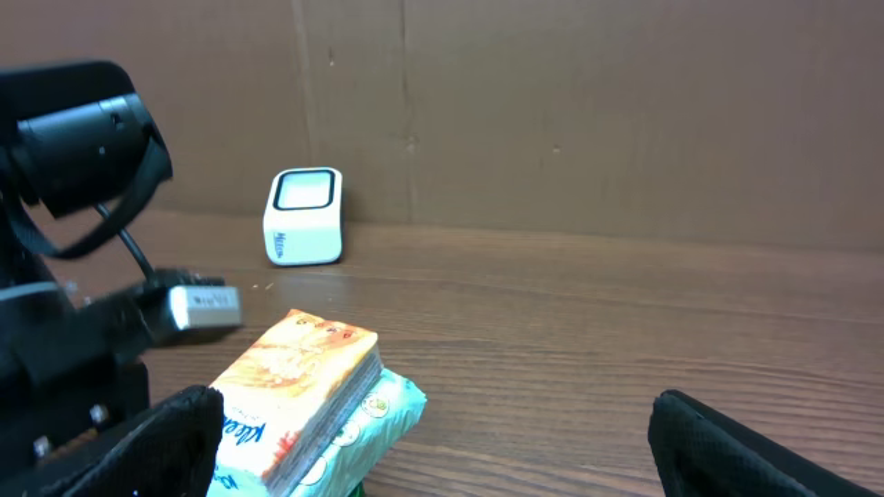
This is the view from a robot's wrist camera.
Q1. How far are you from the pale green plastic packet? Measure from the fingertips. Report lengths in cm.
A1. 11.3 centimetres

